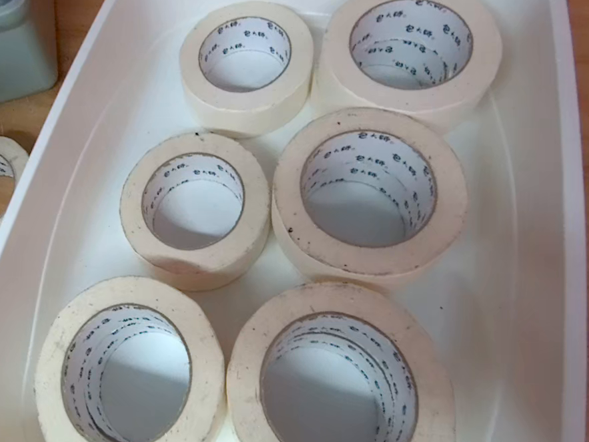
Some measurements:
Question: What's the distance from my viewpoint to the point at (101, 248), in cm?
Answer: I'd say 35.5 centimeters.

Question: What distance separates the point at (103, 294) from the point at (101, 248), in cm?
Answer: Looks like 10.0 centimeters.

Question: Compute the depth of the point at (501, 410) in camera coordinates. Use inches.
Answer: Its depth is about 11.6 inches.

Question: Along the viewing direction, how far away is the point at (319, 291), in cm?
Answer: It's 28.0 centimeters away.

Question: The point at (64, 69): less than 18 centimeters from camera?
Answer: No.

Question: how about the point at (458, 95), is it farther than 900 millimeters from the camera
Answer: No.

